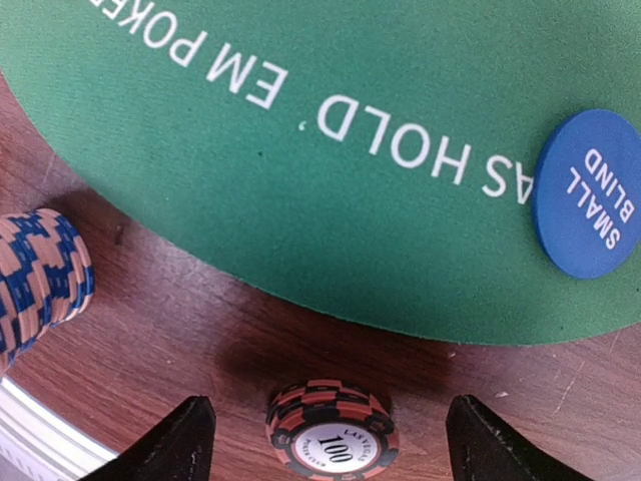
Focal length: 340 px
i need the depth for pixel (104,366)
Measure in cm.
10.5 centimetres
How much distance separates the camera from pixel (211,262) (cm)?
8.7 centimetres
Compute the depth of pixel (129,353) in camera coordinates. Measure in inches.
4.0 inches
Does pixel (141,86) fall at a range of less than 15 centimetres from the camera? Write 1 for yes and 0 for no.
1
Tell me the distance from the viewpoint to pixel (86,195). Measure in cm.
8.6 centimetres
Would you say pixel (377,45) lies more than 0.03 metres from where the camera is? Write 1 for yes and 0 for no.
1
